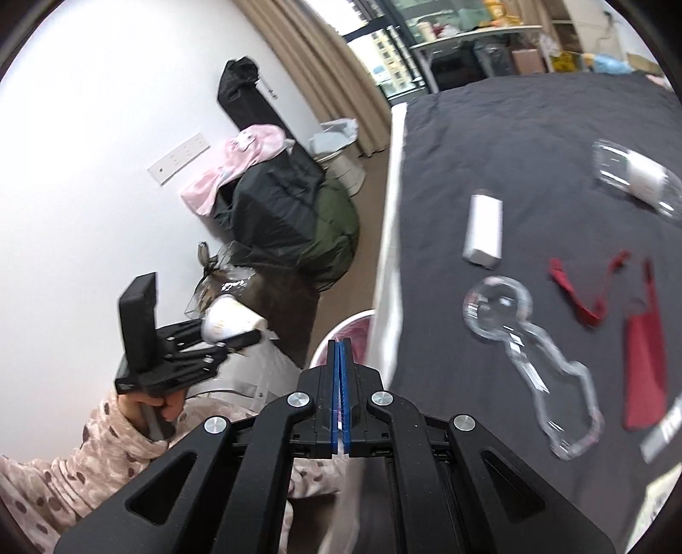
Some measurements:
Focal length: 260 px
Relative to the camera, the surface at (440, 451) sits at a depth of 63 mm.
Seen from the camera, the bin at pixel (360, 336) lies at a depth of 599 mm.
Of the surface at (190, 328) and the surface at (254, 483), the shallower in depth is the surface at (254, 483).
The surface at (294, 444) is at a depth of 65 mm.
